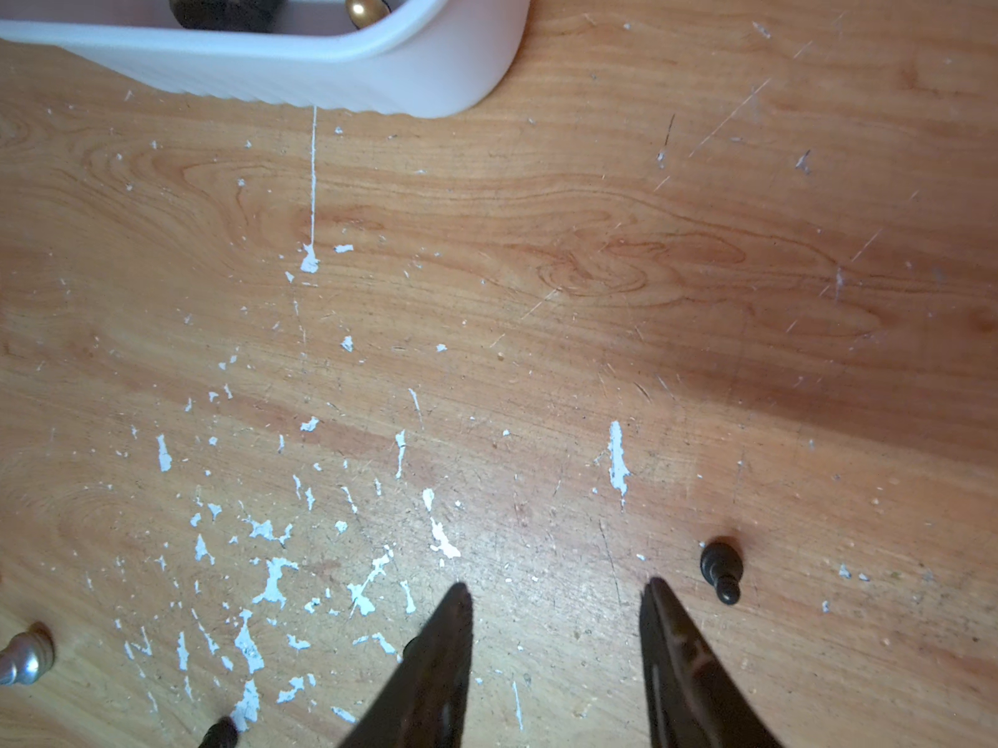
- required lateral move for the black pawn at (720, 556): right
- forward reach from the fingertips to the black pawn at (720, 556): 52 millimeters
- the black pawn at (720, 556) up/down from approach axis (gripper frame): 46 millimeters down
